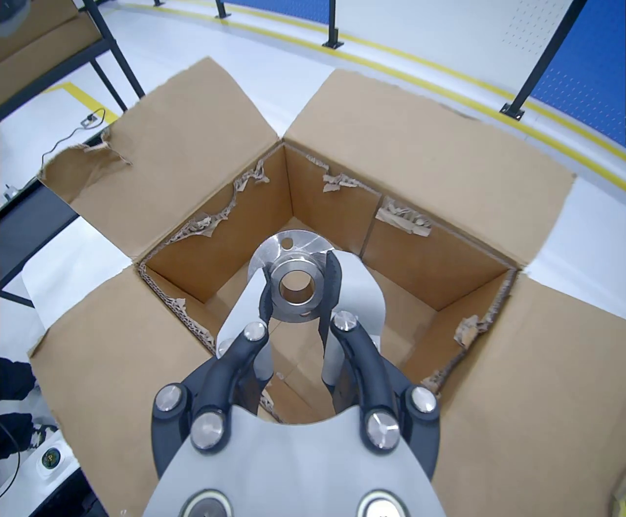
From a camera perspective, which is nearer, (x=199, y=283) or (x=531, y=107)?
(x=199, y=283)

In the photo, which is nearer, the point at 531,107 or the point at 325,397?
the point at 325,397

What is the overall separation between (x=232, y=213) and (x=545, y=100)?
81.91 inches

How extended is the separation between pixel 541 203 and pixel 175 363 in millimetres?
354

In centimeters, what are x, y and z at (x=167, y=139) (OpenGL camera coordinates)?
(-15.6, 13.2, -25.2)

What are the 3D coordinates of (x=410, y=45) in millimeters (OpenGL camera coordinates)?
(729, 1569, -1612)

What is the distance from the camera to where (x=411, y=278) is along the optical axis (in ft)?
1.104

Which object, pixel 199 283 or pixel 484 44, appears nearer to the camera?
pixel 199 283

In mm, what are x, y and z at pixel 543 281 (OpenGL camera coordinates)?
(1017, -86, -991)

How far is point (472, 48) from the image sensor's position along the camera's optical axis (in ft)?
4.580

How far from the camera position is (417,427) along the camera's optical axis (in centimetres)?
6.4

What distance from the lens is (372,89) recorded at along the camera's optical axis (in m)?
0.287

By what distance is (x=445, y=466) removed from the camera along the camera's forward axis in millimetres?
151

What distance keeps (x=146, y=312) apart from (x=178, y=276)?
99 mm

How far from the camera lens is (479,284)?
0.252 m

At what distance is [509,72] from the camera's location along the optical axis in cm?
136.0

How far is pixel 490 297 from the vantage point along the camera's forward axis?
0.212 m

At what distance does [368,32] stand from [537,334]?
2.381m

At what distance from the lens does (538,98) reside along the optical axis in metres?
1.339

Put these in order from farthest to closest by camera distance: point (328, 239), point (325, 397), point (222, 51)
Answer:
point (222, 51), point (328, 239), point (325, 397)

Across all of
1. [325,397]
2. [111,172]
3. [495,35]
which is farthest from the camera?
[495,35]

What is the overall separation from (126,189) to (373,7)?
89.23 inches

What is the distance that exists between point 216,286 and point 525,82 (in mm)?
2085
